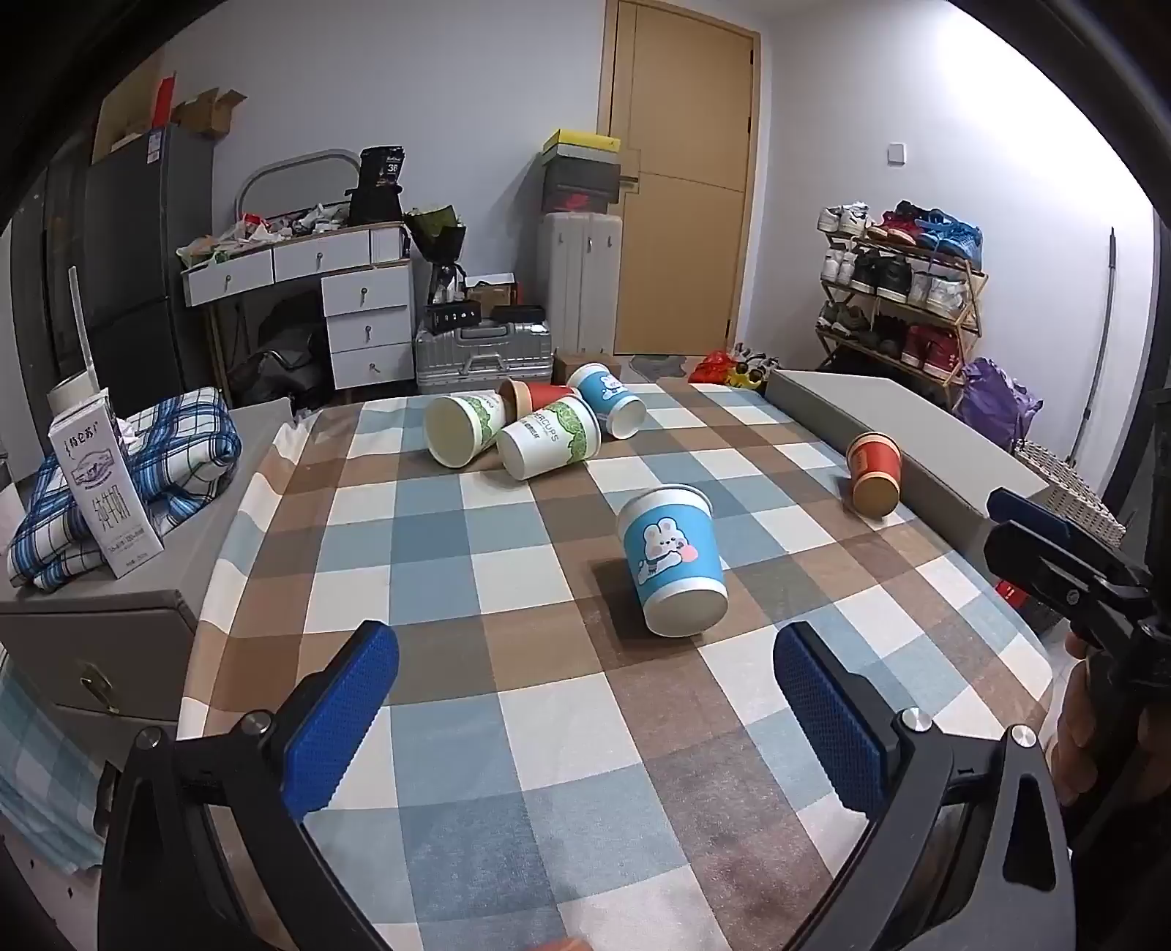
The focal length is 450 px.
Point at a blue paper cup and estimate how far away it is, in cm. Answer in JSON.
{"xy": [664, 526], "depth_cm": 27.9}
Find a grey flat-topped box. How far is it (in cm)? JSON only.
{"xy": [953, 467], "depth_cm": 42.6}
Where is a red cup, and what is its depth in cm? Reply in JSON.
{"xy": [876, 460], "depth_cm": 40.7}
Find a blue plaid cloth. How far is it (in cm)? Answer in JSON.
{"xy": [205, 444], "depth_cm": 26.2}
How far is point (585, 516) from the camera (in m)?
0.39
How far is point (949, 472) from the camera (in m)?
0.41
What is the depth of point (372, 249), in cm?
132.2
